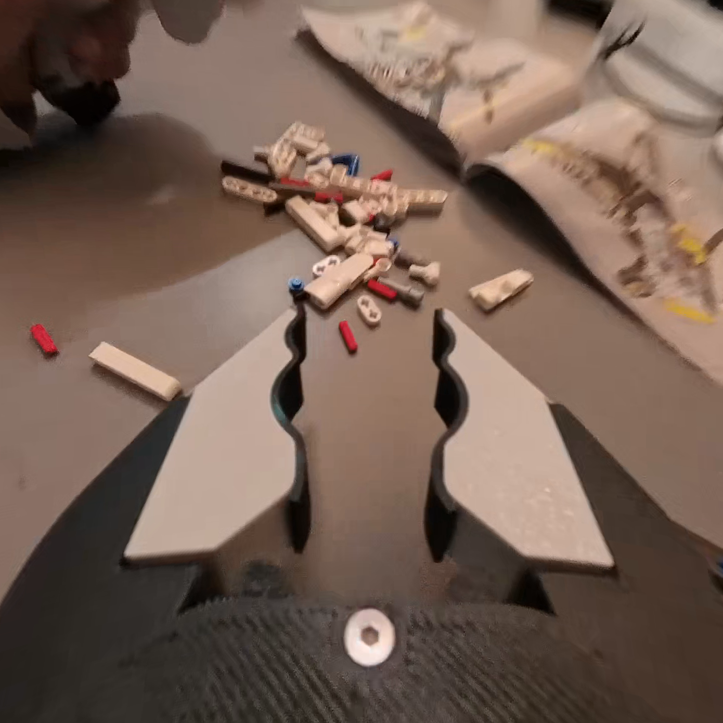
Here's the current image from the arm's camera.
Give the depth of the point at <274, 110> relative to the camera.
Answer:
The estimated depth of the point at <274, 110> from the camera is 27.2cm.
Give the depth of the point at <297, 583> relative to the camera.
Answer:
The estimated depth of the point at <297, 583> from the camera is 14.8cm.
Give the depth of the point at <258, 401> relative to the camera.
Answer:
The estimated depth of the point at <258, 401> from the camera is 9.2cm.
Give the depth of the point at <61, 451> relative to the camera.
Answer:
The estimated depth of the point at <61, 451> from the camera is 16.0cm.
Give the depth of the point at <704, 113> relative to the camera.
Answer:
The estimated depth of the point at <704, 113> from the camera is 33.3cm.
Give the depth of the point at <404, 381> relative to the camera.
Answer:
The estimated depth of the point at <404, 381> from the camera is 18.9cm.
